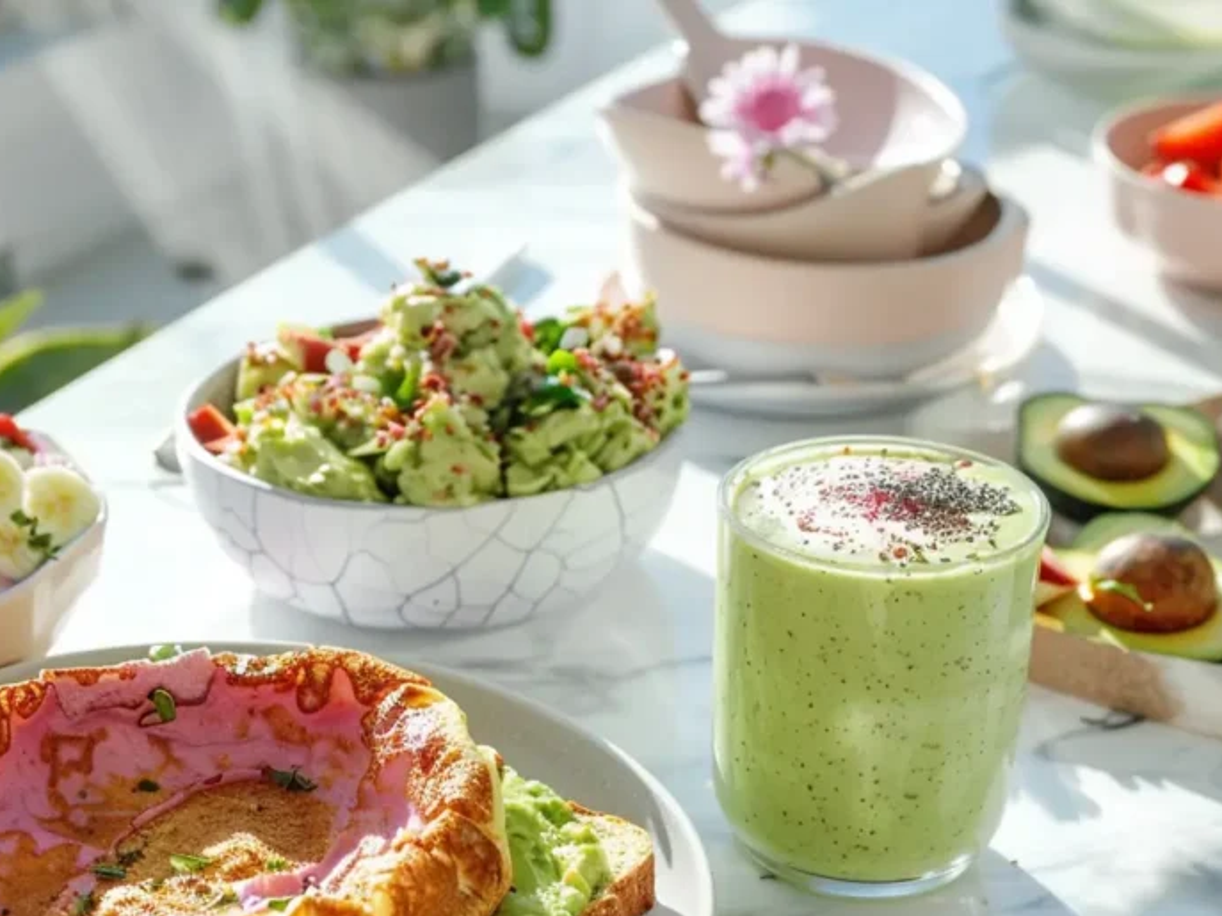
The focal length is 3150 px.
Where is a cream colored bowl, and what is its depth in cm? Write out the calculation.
Pixel: (826, 299)
Edges: (637, 289), (1005, 292)
Size in the image = √((1005 - 637)² + (292 - 289)²) = 368 px
Physical size ≈ 12.3 cm
Depth = focal length · physical size / size in the image = 3150 · 12.3 / 368 = 105.3 cm
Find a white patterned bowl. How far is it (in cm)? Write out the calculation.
Pixel: (426, 539)
Edges: (207, 522), (644, 546)
Size in the image = √((644 - 207)² + (546 - 522)²) = 438 px
Physical size ≈ 12.5 cm
Depth = focal length · physical size / size in the image = 3150 · 12.5 / 438 = 89.9 cm
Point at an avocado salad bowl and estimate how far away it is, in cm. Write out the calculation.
Pixel: (438, 458)
Edges: (191, 482), (678, 429)
Size in the image = √((678 - 191)² + (482 - 429)²) = 490 px
Physical size ≈ 14.1 cm
Depth = focal length · physical size / size in the image = 3150 · 14.1 / 490 = 90.6 cm
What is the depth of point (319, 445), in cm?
89.4
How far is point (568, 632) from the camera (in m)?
0.942
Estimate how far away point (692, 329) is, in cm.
106.2
